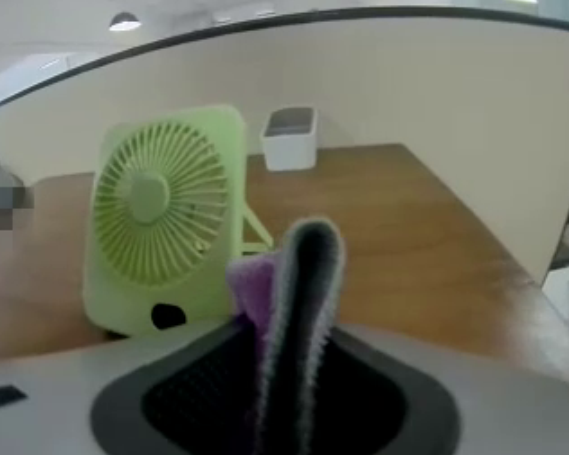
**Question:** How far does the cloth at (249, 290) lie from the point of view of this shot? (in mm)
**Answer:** roughly 102 mm

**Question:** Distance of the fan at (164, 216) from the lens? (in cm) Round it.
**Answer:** roughly 17 cm

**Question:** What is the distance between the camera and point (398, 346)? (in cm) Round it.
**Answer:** roughly 8 cm

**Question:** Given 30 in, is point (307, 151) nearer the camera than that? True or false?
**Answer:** true

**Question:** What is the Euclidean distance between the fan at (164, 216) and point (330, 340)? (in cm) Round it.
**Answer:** roughly 13 cm

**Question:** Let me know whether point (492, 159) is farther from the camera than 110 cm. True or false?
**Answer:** false

